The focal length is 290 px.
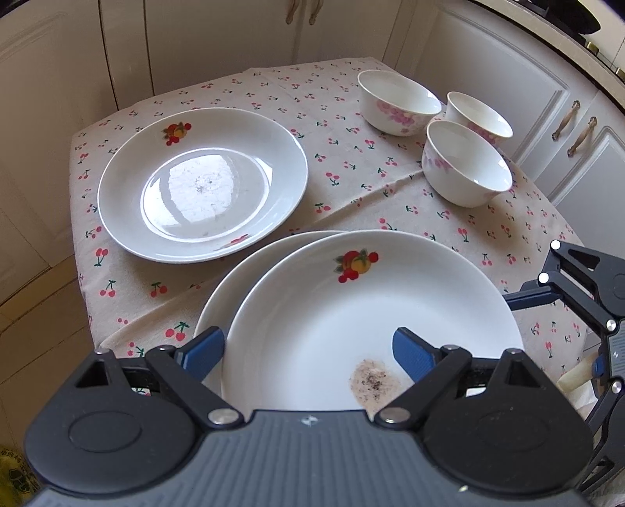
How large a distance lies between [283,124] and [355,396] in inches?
11.35

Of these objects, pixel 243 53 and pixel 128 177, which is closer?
pixel 128 177

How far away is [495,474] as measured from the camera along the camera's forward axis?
0.115 feet

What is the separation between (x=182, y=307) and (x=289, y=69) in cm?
39.4

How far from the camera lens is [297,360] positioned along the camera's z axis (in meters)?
0.148

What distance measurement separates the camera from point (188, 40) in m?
0.437

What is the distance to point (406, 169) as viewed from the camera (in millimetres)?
301

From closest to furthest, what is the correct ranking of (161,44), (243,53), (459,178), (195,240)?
(195,240), (459,178), (161,44), (243,53)

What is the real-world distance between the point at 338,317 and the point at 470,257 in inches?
6.54

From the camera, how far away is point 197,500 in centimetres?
3.4

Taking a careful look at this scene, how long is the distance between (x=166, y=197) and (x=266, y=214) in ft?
0.307

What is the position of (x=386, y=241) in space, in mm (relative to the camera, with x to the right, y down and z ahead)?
(47, -12, 175)

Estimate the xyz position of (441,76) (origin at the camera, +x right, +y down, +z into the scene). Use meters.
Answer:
(0.405, -0.570, 0.693)

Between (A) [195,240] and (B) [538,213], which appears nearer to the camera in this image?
(A) [195,240]

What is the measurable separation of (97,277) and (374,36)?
3.163 feet

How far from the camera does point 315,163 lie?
0.921 ft

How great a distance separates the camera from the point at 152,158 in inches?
9.42

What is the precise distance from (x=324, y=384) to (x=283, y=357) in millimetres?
26

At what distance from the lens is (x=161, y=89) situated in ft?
1.621

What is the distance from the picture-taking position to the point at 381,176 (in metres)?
0.284

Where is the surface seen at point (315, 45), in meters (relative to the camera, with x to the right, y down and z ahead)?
(0.015, -0.589, 0.632)

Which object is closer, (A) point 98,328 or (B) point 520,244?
(A) point 98,328

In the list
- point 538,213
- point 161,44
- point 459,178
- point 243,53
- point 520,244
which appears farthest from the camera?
point 243,53
